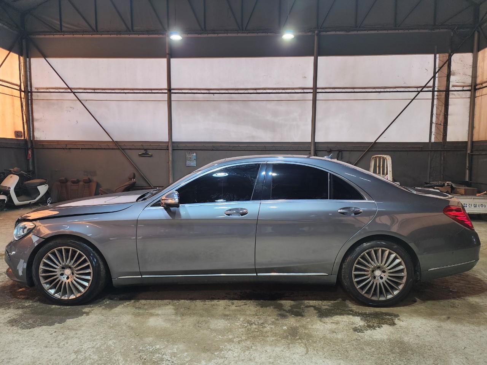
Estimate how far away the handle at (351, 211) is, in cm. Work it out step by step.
Opposite edges: (337, 211), (362, 211)
True size ≈ 22.9 cm
Size in the image = 362 - 337 = 25 px
Focal length ≈ 320 px
Distance from the camera = focal length · true size / size in the image = 320 · 22.9 / 25 = 293.1 cm
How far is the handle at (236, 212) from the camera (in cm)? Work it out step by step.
Opposite edges: (224, 212), (248, 212)
True size ≈ 22.4 cm
Size in the image = 248 - 224 = 24 px
Distance from the camera = focal length · true size / size in the image = 320 · 22.4 / 24 = 298.7 cm
